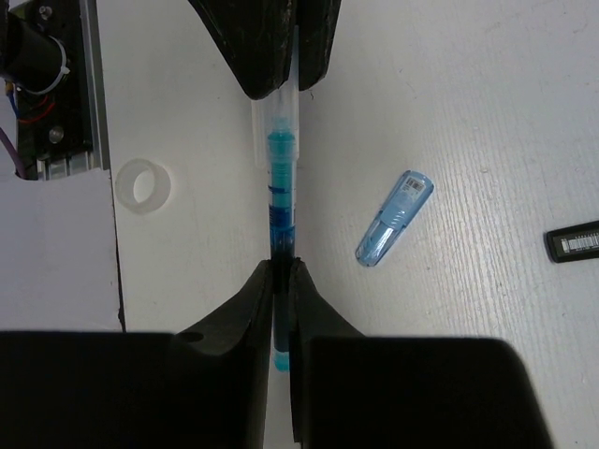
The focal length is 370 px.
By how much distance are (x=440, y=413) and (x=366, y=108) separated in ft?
1.04

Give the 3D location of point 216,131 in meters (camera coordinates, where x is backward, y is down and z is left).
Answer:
(-0.357, -0.096, 0.081)

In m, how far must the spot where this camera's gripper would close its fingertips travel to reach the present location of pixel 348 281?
0.17

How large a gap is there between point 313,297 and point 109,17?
0.46 m

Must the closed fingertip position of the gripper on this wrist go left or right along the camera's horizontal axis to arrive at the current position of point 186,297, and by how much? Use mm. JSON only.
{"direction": "left", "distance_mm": 101}

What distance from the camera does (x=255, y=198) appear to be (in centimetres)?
33.9

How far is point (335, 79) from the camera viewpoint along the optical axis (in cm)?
33.0

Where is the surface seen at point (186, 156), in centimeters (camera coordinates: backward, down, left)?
(-36.3, -7.3, 11.2)

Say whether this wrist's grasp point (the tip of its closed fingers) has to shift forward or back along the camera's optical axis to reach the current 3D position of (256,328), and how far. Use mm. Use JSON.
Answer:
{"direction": "back", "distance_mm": 65}

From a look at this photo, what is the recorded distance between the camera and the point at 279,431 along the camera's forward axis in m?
0.08

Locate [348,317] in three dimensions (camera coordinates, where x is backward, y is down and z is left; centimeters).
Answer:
(-30.6, 7.3, -4.1)

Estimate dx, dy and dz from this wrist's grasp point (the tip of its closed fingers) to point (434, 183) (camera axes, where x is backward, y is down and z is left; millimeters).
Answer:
(-149, -54, -116)

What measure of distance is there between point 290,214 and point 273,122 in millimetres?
33

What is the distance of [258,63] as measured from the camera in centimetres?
9.8

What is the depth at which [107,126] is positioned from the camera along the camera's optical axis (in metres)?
0.40

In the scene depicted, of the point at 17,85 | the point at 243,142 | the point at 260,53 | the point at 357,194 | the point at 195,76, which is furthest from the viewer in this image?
the point at 17,85

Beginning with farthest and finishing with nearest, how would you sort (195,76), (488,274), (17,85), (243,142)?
(17,85)
(195,76)
(243,142)
(488,274)

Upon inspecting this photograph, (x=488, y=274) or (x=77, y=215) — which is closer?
(x=488, y=274)

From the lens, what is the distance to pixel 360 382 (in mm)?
32

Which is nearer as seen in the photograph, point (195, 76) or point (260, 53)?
point (260, 53)

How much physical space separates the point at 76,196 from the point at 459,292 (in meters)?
0.39

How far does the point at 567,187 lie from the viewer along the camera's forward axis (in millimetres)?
272

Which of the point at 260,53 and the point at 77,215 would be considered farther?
the point at 77,215

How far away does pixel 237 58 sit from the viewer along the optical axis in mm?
100

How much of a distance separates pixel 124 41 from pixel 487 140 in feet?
1.26

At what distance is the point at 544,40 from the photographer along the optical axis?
0.29m

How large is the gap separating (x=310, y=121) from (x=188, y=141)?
0.12m
